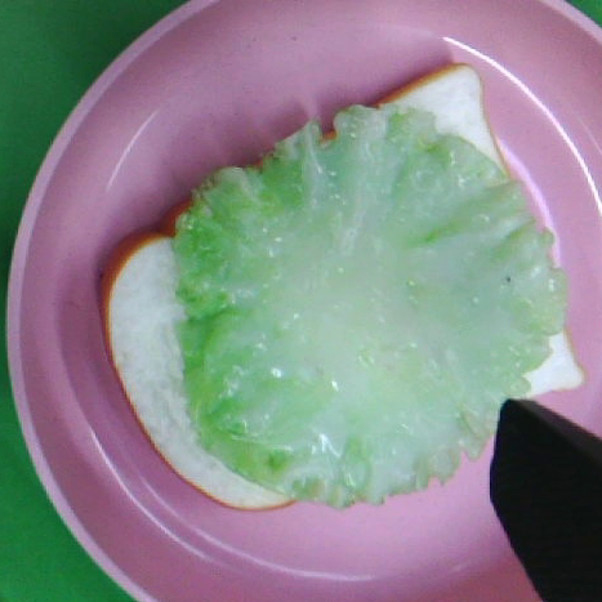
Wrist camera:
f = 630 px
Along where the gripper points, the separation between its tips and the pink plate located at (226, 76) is 9.3 centimeters.
